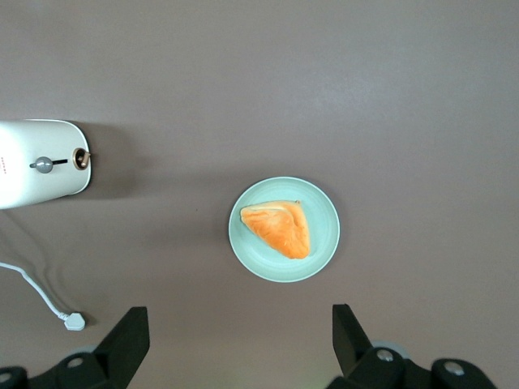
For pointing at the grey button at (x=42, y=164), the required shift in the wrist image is up.
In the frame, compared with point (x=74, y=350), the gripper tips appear higher.
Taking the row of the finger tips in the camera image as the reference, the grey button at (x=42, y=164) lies above it.
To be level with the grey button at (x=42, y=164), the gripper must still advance 29.8 cm.
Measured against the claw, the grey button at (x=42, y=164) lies left.
